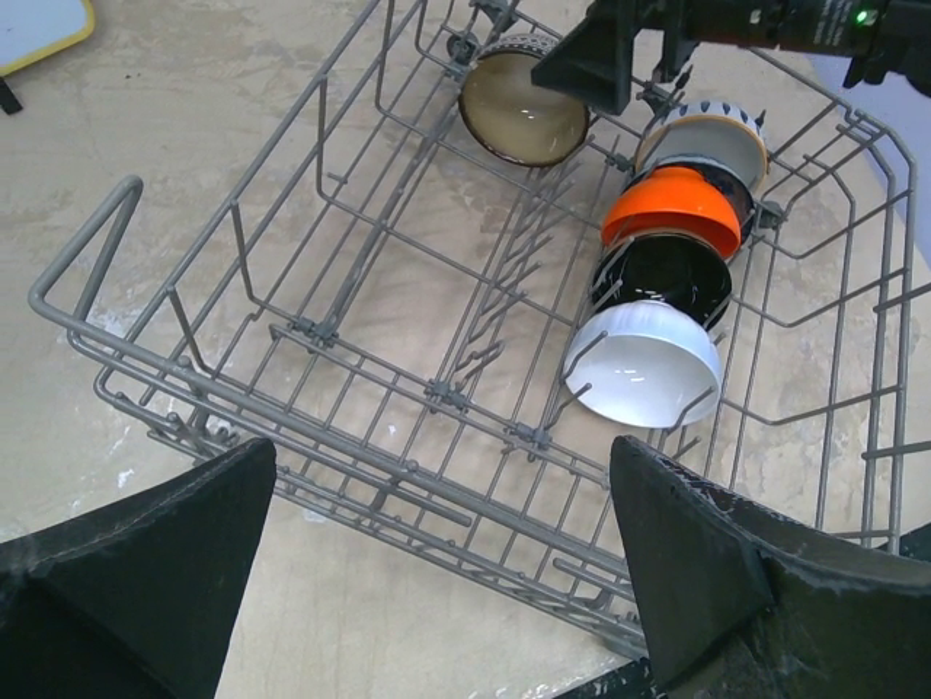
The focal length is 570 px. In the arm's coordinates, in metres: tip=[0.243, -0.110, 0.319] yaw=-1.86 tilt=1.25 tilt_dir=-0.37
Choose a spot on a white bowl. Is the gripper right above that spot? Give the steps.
White bowl: pixel (655, 360)
Going straight down, the gripper lands at: (361, 544)
Error right in the picture ≈ 0.206 m
Error up in the picture ≈ 0.129 m
Picture right, in the arm's axes = (cos(yaw), sin(yaw)) = (cos(-1.86), sin(-1.86)) = (-0.285, -0.958)
Picture up, in the arm's axes = (-sin(yaw), cos(yaw)) = (0.958, -0.285)
Move = error right × picture right + error up × picture up = 0.206 × (-0.285, -0.958) + 0.129 × (0.958, -0.285) = (0.065, -0.234) m
Target = tip + move = (0.243, -0.110) + (0.065, -0.234) = (0.308, -0.344) m
Length of the move = √(0.065² + (-0.234)²) = 0.243 m
Lined up (within 0.02 m)? 0.243 ≥ 0.02, so no
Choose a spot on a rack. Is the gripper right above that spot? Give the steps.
Rack: pixel (447, 447)
Going straight down, the gripper lands at: (361, 544)
Error right in the picture ≈ 0.062 m
Error up in the picture ≈ 0.075 m
Picture right, in the arm's axes = (cos(yaw), sin(yaw)) = (cos(-1.86), sin(-1.86)) = (-0.285, -0.958)
Picture up, in the arm's axes = (-sin(yaw), cos(yaw)) = (0.958, -0.285)
Move = error right × picture right + error up × picture up = 0.062 × (-0.285, -0.958) + 0.075 × (0.958, -0.285) = (0.054, -0.081) m
Target = tip + move = (0.243, -0.110) + (0.054, -0.081) = (0.297, -0.191) m
Length of the move = √(0.054² + (-0.081)²) = 0.097 m
Lined up (within 0.02 m)? 0.097 ≥ 0.02, so no
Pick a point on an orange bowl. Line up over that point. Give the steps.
Orange bowl: pixel (674, 197)
Going straight down, the gripper lands at: (361, 544)
Error right in the picture ≈ 0.211 m
Error up in the picture ≈ 0.247 m
Picture right, in the arm's axes = (cos(yaw), sin(yaw)) = (cos(-1.86), sin(-1.86)) = (-0.285, -0.958)
Picture up, in the arm's axes = (-sin(yaw), cos(yaw)) = (0.958, -0.285)
Move = error right × picture right + error up × picture up = 0.211 × (-0.285, -0.958) + 0.247 × (0.958, -0.285) = (0.176, -0.273) m
Target = tip + move = (0.243, -0.110) + (0.176, -0.273) = (0.419, -0.383) m
Length of the move = √(0.176² + (-0.273)²) = 0.325 m
Already lined up (within 0.02 m)? 0.325 ≥ 0.02, so no
